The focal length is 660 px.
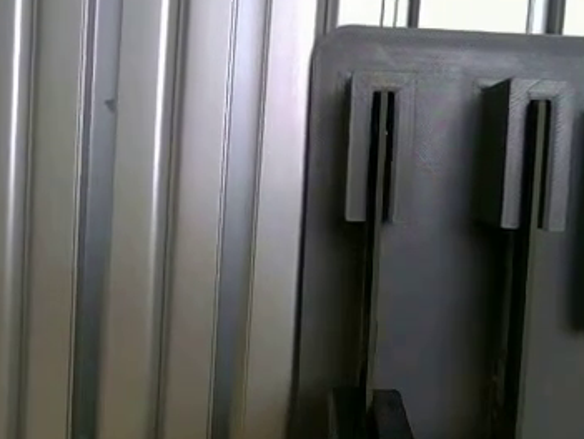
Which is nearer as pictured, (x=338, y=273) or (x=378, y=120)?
(x=378, y=120)

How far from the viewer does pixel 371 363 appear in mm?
164

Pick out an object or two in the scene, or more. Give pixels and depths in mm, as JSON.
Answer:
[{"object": "ram", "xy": [366, 298], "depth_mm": 169}, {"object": "grey plastic holder", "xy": [446, 333], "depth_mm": 173}]

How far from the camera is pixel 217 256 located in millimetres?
182

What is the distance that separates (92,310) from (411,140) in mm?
100

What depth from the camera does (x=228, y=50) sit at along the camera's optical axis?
0.587 feet

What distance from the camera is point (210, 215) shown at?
182mm

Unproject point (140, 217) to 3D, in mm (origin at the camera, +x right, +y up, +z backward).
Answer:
(-42, 1, -183)

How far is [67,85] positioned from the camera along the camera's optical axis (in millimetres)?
181

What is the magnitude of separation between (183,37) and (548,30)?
3.94 inches

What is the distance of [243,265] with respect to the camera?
18.3 centimetres

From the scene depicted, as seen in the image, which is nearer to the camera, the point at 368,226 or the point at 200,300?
the point at 368,226

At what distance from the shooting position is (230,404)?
0.186 metres

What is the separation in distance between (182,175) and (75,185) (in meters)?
0.030

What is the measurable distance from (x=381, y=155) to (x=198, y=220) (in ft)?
0.193

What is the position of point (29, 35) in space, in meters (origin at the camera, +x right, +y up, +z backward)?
(-0.072, 0.051, -0.181)

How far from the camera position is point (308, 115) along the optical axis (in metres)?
0.178
